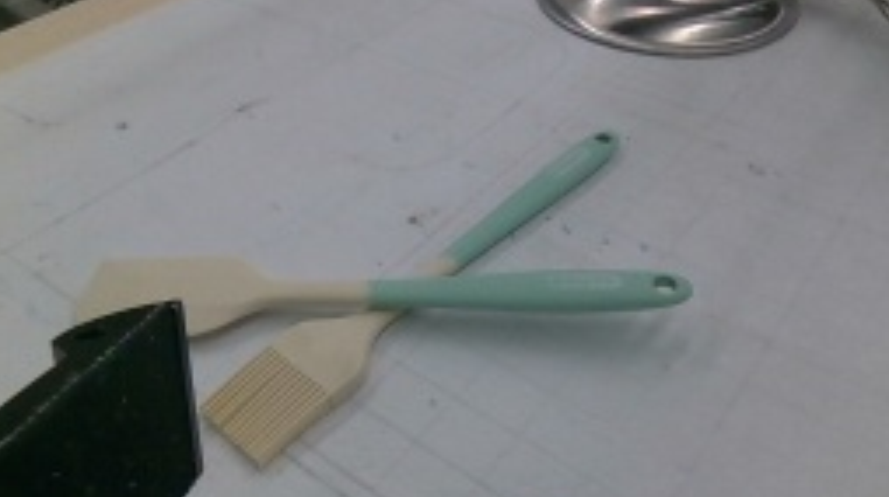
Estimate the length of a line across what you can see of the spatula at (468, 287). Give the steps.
Actual size ≈ 21.0 cm
Edges: (78, 300), (683, 280)
Size in pixels = √((683 − 78)² + (300 − 280)²) = 605 px
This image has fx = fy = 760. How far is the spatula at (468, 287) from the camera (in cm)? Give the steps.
Distance from the camera = focal length × actual size / size in pixels = 760 × 21.0 / 605 = 26.4 cm
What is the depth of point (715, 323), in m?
0.26
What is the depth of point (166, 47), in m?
0.40
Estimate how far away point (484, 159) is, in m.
0.33
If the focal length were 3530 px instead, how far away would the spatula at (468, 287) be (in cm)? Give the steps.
Distance from the camera = focal length × actual size / size in pixels = 3530 × 21.0 / 605 = 122.5 cm
